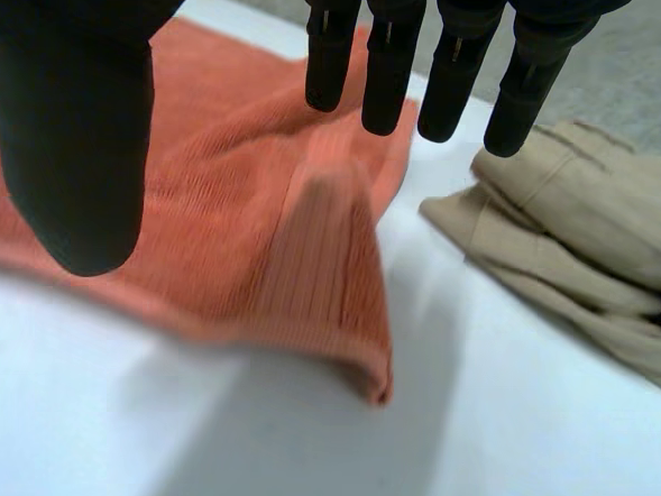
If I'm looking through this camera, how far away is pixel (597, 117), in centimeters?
Approx. 58.1 centimeters

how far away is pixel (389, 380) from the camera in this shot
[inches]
Approx. 7.4 inches

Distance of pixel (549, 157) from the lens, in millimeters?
Approx. 235 millimeters

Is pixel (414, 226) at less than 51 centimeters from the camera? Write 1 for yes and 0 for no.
1

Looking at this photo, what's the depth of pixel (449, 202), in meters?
Approx. 0.284 meters

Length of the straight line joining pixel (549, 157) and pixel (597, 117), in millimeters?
Approx. 435 millimeters

